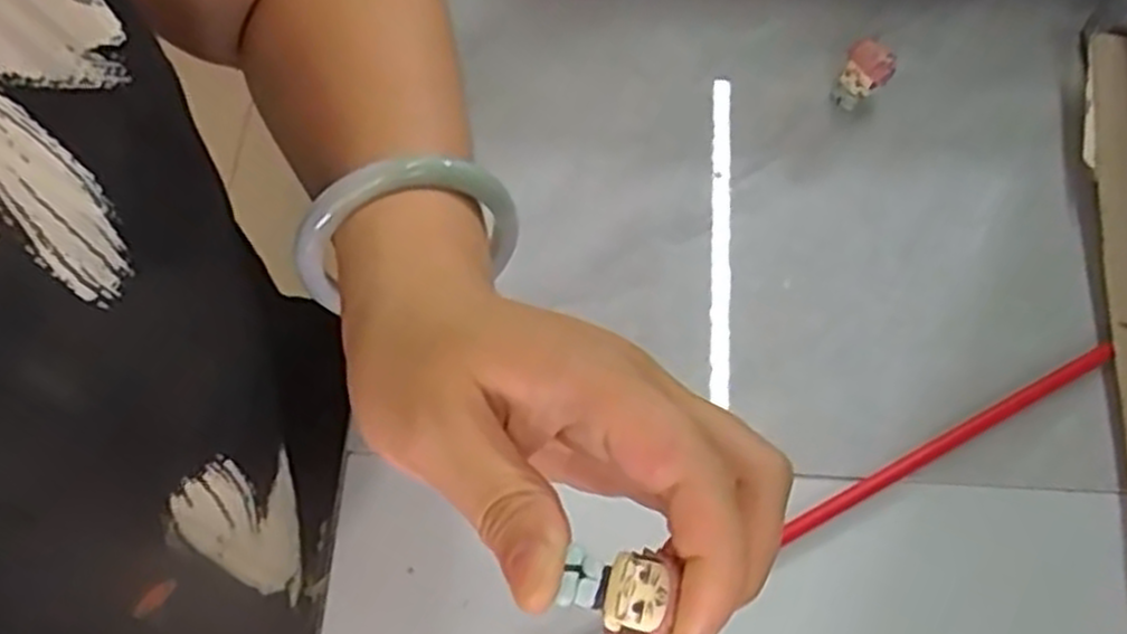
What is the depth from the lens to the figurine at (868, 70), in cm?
35.7
